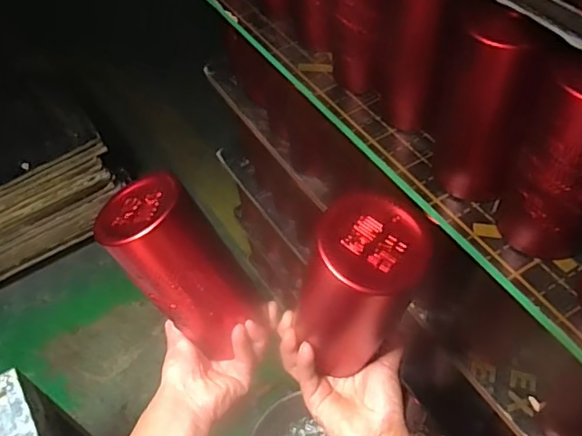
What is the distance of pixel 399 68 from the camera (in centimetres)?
57.7

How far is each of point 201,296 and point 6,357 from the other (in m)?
1.51

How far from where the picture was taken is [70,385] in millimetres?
1522

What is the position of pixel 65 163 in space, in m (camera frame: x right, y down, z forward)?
(-0.639, -0.155, 1.541)

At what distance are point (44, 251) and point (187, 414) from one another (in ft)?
4.42

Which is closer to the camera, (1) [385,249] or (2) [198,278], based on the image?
(1) [385,249]

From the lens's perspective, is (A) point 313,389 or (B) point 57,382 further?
(B) point 57,382

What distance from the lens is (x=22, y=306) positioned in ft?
5.64

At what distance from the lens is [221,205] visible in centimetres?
183.2

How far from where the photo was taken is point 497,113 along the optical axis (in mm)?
469

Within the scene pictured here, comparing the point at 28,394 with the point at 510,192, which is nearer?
the point at 510,192

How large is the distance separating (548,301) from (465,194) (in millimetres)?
126

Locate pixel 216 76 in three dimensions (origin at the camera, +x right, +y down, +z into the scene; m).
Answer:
(-0.143, -0.270, 1.058)

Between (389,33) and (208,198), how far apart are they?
136.2 centimetres

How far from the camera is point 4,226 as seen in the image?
1.54m

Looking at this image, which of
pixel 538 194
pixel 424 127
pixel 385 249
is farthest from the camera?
pixel 424 127

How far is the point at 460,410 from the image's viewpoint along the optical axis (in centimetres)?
85.9

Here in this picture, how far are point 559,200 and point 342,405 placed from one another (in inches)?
9.65

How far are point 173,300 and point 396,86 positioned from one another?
13.00 inches

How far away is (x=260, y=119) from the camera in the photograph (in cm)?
99.9

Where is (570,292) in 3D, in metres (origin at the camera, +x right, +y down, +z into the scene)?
(0.238, 0.064, 0.474)

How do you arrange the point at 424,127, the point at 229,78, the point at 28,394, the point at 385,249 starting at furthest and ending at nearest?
the point at 229,78
the point at 28,394
the point at 424,127
the point at 385,249

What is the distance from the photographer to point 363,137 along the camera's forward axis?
611 millimetres
